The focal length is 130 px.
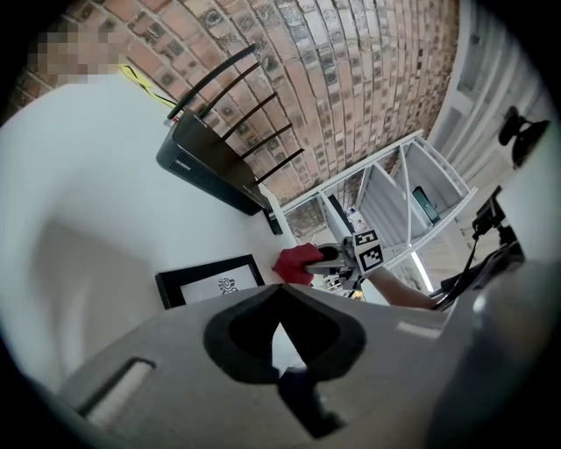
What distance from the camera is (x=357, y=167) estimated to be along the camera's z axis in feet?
2.455

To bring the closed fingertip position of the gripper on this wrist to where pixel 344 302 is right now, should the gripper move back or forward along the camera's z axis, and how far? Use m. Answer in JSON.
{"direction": "back", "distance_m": 0.046}

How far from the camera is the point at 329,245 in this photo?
1.179ft

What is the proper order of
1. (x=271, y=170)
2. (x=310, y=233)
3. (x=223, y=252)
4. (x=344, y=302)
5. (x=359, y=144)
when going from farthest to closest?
(x=310, y=233) → (x=359, y=144) → (x=271, y=170) → (x=223, y=252) → (x=344, y=302)

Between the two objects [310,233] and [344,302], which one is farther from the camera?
[310,233]

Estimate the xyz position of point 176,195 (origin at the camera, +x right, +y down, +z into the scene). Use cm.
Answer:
(-14.1, -3.5, 15.3)

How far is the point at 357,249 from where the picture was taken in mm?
259

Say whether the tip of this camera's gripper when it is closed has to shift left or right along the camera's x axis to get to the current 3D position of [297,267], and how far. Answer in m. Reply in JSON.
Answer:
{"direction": "right", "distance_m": 0.035}

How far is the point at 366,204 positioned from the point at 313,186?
0.784 metres

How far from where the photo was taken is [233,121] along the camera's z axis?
35.9 centimetres

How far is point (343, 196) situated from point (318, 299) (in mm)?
1281

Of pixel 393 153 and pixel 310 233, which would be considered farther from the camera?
pixel 310 233

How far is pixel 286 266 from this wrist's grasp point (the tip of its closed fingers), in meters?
0.202

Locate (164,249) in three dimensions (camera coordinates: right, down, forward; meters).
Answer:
(-0.117, 0.029, 0.108)

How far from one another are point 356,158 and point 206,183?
910 mm

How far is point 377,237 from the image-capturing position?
0.255 m

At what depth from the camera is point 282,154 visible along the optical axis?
1.819 feet

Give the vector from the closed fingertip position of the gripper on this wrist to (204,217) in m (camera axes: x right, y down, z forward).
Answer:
(-0.122, -0.059, 0.076)

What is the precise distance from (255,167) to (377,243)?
532mm

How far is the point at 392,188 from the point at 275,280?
3.050ft

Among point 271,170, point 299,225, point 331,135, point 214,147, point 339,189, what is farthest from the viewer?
point 299,225

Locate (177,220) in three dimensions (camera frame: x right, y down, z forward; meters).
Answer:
(-0.125, -0.001, 0.139)

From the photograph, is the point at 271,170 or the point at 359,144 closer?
the point at 271,170

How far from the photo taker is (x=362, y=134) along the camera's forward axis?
23.16 inches

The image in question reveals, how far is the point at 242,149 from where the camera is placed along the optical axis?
0.462m

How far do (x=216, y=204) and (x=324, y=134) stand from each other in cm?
57.6

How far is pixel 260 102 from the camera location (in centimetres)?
33.4
